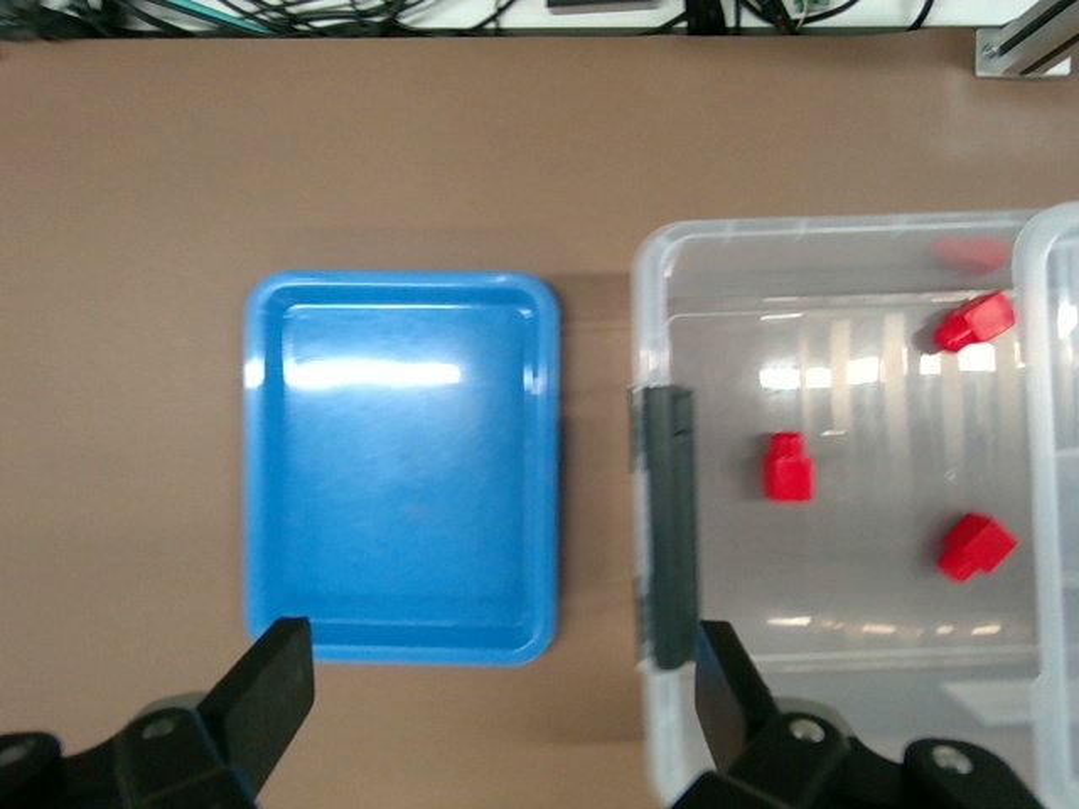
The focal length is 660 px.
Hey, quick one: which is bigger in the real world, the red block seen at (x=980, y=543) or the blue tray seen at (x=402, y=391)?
the blue tray

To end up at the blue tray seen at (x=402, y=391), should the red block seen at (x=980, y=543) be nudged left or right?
left

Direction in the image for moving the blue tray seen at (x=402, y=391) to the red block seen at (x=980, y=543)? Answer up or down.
down

